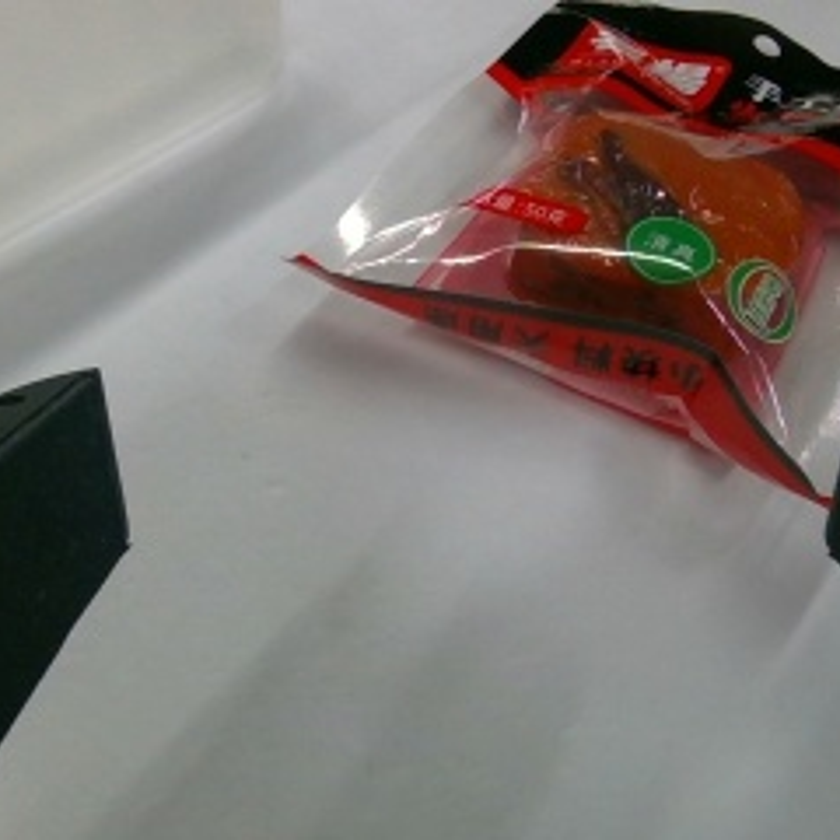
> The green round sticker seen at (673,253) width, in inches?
Somewhere near 0.7 in.
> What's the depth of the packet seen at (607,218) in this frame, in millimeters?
I'd say 151 mm.
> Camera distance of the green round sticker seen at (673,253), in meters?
About 0.144 m.
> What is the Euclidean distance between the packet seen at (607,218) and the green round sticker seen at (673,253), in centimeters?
Roughly 1.5 cm.
